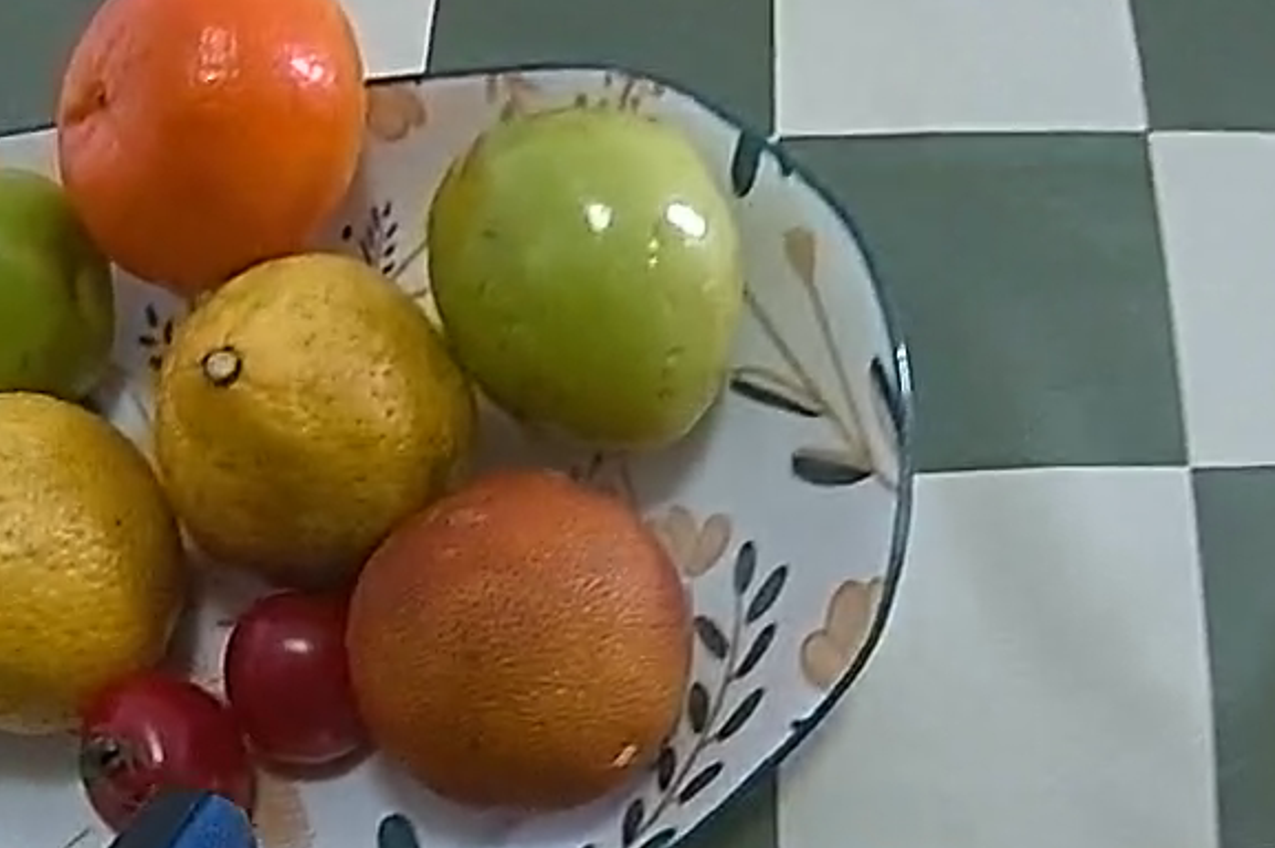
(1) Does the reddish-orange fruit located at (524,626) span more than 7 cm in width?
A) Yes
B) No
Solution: B
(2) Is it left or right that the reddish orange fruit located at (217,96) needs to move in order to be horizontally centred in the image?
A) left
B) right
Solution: B
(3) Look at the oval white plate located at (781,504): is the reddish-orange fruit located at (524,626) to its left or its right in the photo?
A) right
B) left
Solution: B
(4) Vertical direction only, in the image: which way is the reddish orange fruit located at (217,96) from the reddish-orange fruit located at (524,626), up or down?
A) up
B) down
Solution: A
